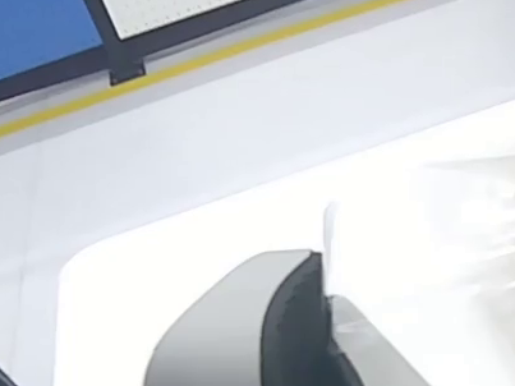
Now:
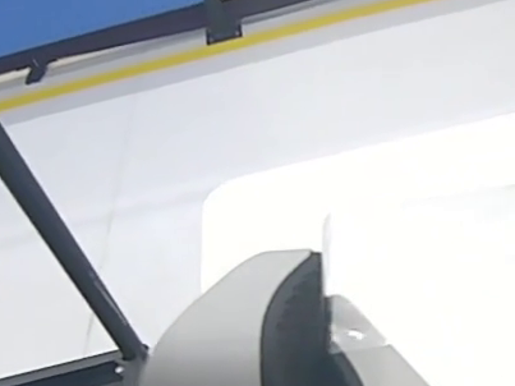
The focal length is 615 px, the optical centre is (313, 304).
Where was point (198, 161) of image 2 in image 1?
[110, 205]
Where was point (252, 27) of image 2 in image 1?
[155, 65]
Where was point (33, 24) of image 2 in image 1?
out of view
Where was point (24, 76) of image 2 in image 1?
out of view
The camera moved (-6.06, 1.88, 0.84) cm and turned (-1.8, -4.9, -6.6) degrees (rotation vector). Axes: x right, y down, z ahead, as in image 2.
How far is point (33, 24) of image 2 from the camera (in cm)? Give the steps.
Match in image 1: out of view, so can't triangulate
Depth by eye ≈ 223.6 cm
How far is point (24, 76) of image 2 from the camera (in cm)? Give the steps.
Match in image 1: out of view, so can't triangulate
Depth by eye ≈ 236.1 cm
